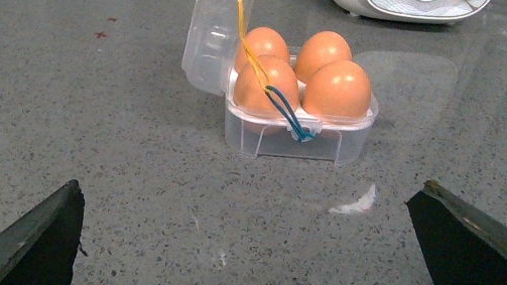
Is the egg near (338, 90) narrow enough for a parallel gripper with a 8 cm stroke?
Yes

For horizontal centring in the photo, must the egg travel left or right?
Left

